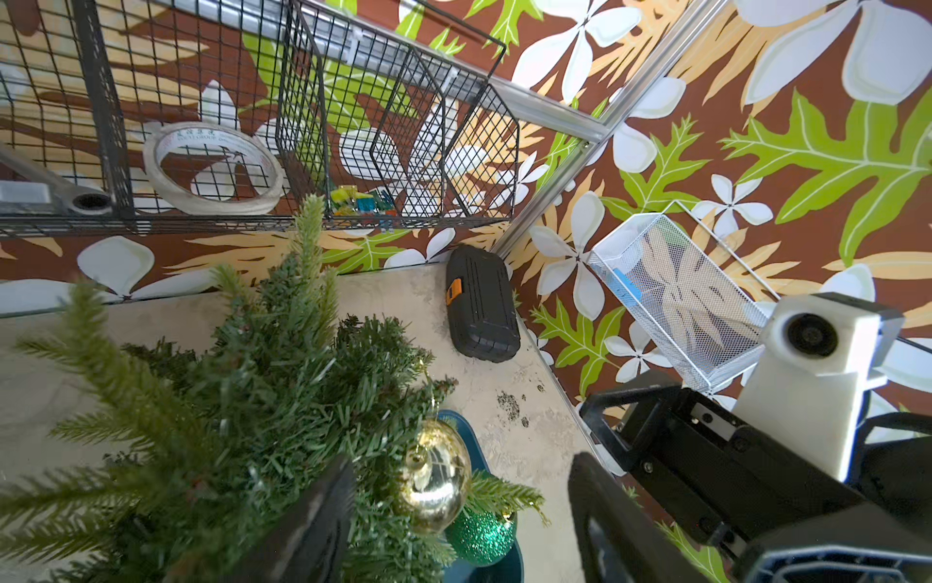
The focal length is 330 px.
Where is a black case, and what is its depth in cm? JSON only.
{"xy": [480, 306], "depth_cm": 66.7}
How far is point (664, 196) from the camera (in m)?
0.603
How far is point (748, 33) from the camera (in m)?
0.496
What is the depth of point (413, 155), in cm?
48.6
